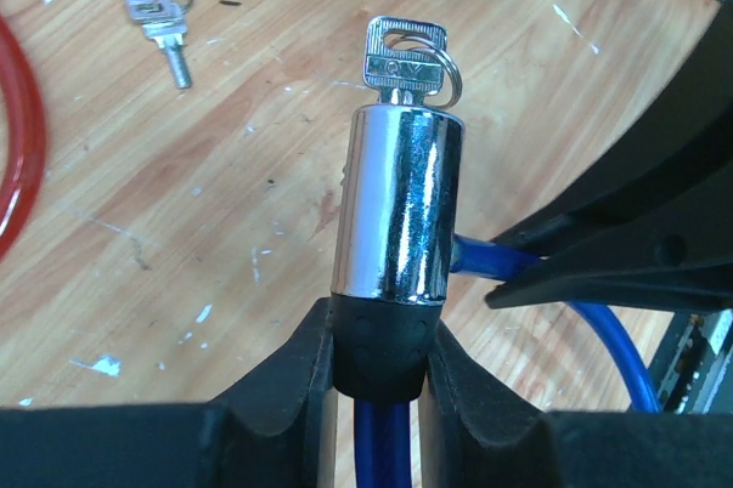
From this photo, how wide is the silver cylinder in mm? Format: JSON
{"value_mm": 23}
Estimate how far from the lens the silver cylinder is. Answer in mm. Format: JSON
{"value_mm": 103}
How long is the silver cylinder please in mm? Format: JSON
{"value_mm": 39}
